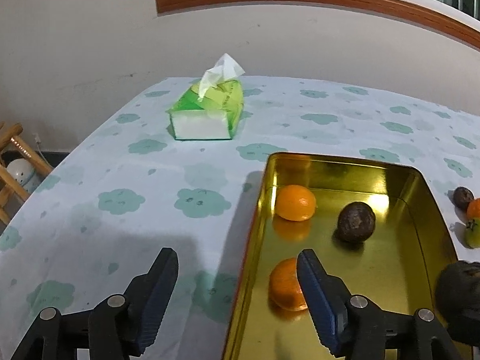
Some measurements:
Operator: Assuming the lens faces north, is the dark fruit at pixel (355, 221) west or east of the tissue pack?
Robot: east
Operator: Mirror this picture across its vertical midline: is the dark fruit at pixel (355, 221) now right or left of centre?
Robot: left
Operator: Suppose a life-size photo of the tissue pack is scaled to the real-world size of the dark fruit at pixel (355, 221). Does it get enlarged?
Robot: no
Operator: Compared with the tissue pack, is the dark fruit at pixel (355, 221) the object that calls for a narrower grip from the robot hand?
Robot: yes
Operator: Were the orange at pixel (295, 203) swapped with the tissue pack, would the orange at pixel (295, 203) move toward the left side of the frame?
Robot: yes
